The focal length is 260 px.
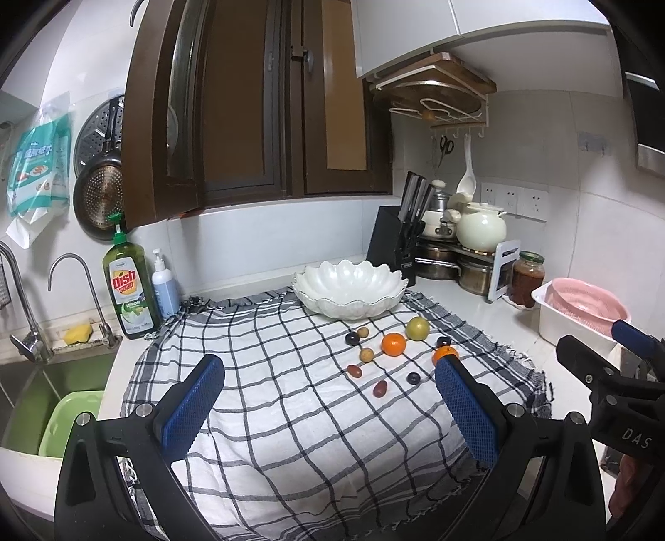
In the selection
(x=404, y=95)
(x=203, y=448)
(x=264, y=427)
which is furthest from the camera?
(x=404, y=95)

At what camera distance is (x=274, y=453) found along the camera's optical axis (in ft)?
0.855

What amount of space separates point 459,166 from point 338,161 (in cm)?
40.7

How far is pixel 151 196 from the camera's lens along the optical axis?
29.6 cm

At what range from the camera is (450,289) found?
2.325ft

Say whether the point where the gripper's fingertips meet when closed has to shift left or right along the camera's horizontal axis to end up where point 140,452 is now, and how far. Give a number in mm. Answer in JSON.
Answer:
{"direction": "left", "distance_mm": 52}

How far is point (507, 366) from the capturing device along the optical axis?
370mm

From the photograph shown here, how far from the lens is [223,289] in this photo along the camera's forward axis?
66.0 centimetres

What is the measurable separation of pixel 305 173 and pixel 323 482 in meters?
0.773

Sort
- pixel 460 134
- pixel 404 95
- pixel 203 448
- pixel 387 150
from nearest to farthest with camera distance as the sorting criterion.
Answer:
1. pixel 203 448
2. pixel 404 95
3. pixel 460 134
4. pixel 387 150

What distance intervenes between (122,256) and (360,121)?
33.64 inches

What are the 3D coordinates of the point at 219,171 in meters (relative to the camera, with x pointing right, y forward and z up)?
(-0.347, 0.696, 0.351)

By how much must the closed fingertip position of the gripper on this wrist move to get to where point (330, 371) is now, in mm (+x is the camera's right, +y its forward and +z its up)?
(1, 281, -114)

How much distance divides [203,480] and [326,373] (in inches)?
10.23

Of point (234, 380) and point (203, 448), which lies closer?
point (203, 448)

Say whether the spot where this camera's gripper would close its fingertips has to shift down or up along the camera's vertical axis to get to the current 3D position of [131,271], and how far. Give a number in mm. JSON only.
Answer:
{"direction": "up", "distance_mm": 60}

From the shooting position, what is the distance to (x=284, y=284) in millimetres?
740

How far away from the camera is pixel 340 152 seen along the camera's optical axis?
2.587 feet

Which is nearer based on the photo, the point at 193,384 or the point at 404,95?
the point at 193,384

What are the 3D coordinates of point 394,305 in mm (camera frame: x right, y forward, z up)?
(147, 567, -52)

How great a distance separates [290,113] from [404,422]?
82.1cm

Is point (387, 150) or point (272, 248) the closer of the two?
point (272, 248)

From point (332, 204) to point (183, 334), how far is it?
1.803ft

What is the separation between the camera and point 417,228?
652 millimetres

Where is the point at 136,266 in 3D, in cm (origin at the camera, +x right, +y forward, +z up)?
(-42.9, 44.9, 3.7)

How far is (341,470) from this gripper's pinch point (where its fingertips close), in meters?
0.213

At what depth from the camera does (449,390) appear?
0.094 metres
